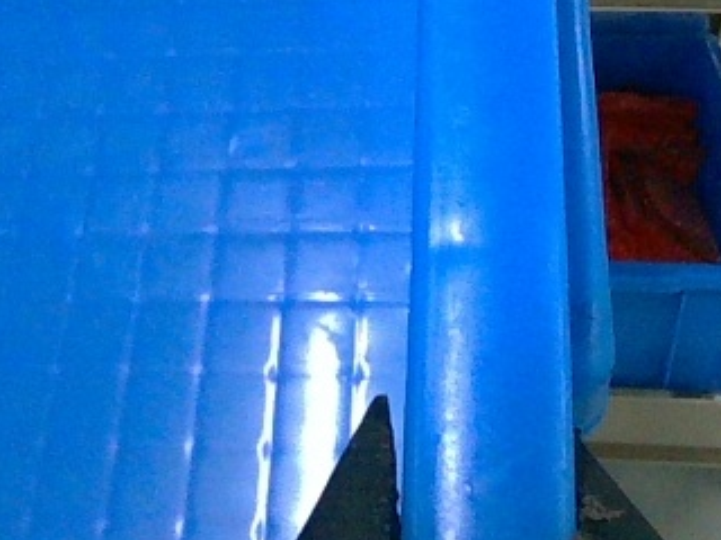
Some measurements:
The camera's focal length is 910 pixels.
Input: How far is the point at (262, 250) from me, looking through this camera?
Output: Somewhere near 26.7 centimeters.
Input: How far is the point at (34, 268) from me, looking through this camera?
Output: Somewhere near 26.9 centimeters.
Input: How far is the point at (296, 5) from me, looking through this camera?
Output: Somewhere near 29.3 centimeters.
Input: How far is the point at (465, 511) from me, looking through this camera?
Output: Somewhere near 8.1 centimeters.
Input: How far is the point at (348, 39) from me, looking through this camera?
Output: Somewhere near 28.7 centimeters.
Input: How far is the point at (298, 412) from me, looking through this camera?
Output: Somewhere near 25.0 centimeters.
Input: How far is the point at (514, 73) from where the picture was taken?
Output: 9.9 centimeters or so.
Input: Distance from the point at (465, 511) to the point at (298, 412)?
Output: Straight line: 17.1 centimeters.
